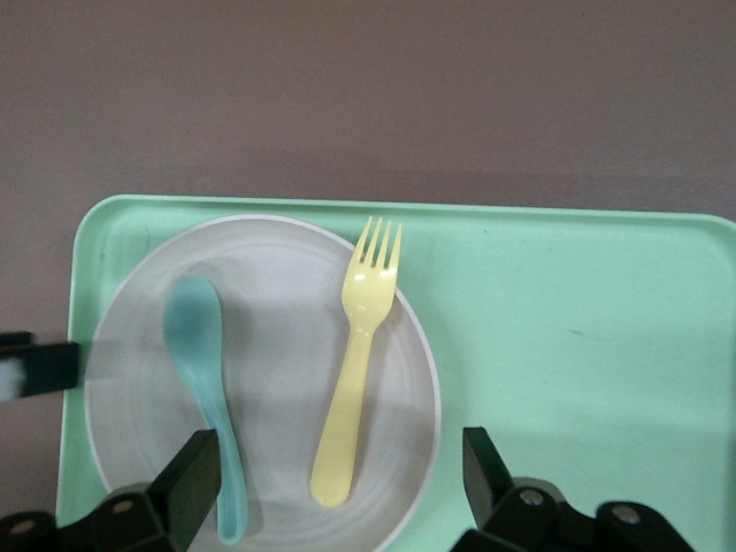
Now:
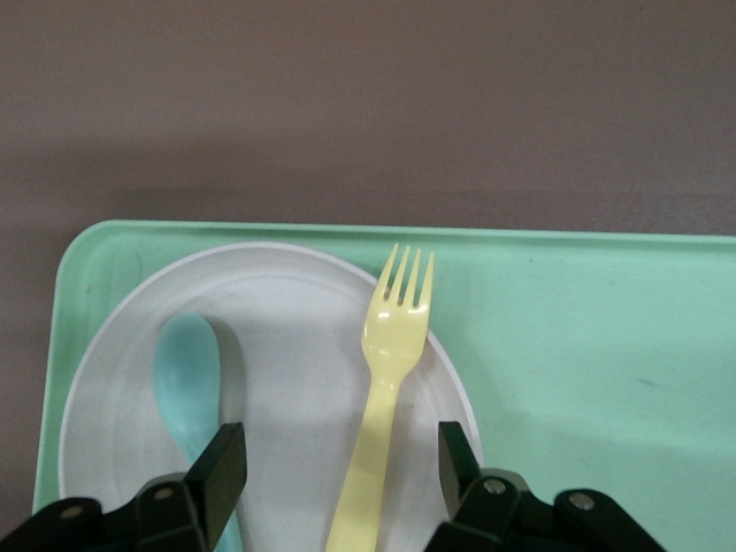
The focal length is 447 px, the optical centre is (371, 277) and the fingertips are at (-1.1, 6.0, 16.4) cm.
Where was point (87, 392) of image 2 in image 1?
[106, 347]
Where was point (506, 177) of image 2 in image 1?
[466, 160]
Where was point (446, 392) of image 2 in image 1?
[412, 340]
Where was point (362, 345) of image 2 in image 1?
[342, 302]
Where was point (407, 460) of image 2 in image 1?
[379, 397]
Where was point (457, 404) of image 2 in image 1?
[420, 350]
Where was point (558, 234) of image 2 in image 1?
[507, 209]
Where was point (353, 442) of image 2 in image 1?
[335, 383]
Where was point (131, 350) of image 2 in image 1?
[143, 309]
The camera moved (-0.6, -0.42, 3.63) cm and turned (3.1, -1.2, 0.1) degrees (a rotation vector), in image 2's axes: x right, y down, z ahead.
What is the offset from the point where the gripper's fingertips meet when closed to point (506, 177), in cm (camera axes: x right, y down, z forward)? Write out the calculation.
Match in image 1: (466, 160)
Lens distortion: small
Corrected for the turn = (466, 160) rotated by (-3.1, 1.2, -0.1) degrees = (474, 185)
Parallax in x = 474 - 506 = -32 px
Pixels from centre = 474 - 371 = 103 px
Depth = (focal length * move right - pixels from centre * move ahead) / parallax = (447 * (-0.6) - 103 * 3.63) / (-32) = (-268.2 - 373.89) / (-32) = -642.09 / (-32) = 20.1 cm
Right of the camera = (x - centre x) * depth / focal length = (506 - 371) * 20.1 / 447 = 6.1 cm
Down from the camera = (y - centre y) * depth / focal length = (177 - 277) * 20.1 / 447 = -4.5 cm
From the fingertips = (right, down, depth) - fingertips = (6.1, -4.5, 20.1) - (-1.1, 6.0, 16.4) = (7.2, -10.5, 3.7) cm
Between the fingers? no
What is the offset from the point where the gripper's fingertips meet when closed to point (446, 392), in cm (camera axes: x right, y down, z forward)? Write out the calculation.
Match in image 1: (412, 340)
Lens distortion: small
Corrected for the turn = (412, 340) rotated by (-3.1, 1.2, -0.1) degrees = (422, 365)
Parallax in y = 365 - 392 = -27 px
Pixels from centre = 365 - 277 = 88 px
Depth = (focal length * move down - pixels from centre * move ahead) / parallax = (447 * (-0.42) - 88 * 3.63) / (-27) = (-187.74 - 319.44) / (-27) = -507.18 / (-27) = 18.8 cm
Right of the camera = (x - centre x) * depth / focal length = (446 - 371) * 18.8 / 447 = 3.2 cm
Down from the camera = (y - centre y) * depth / focal length = (392 - 277) * 18.8 / 447 = 4.8 cm
From the fingertips = (right, down, depth) - fingertips = (3.2, 4.8, 18.8) - (-1.1, 6.0, 16.4) = (4.3, -1.2, 2.4) cm
Between the fingers? no
